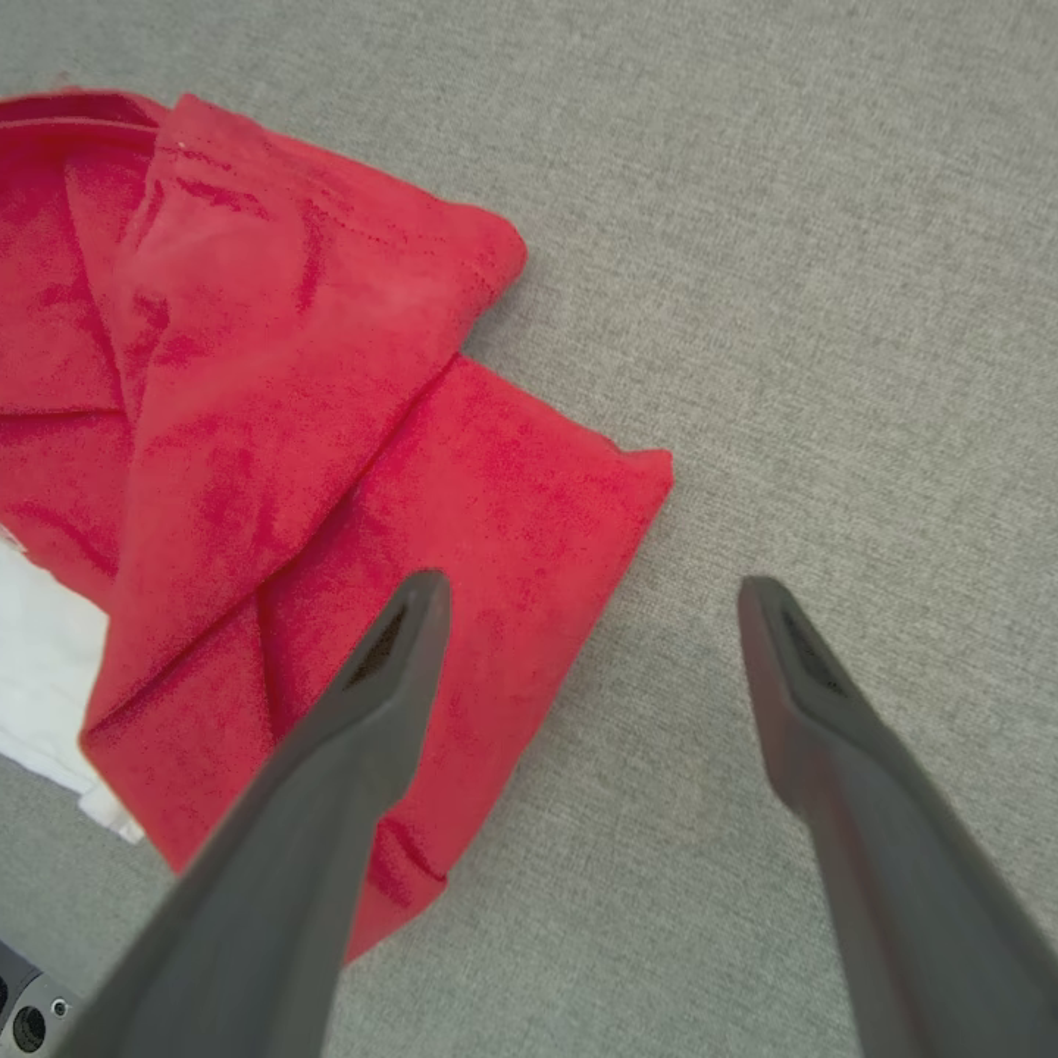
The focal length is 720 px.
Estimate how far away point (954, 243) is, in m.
0.183
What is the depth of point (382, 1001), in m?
0.195
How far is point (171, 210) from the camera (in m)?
0.174
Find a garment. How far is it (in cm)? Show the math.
Pixel: (132, 306)
Opposite edges: (92, 601), (489, 215)
Size in the image = sqrt((489 - 92)^2 + (601 - 215)^2) = 554 px
Real size ≈ 14.1 cm
Distance from the camera = focal length * real size / size in the image = 720 * 14.1 / 554 = 18.3 cm
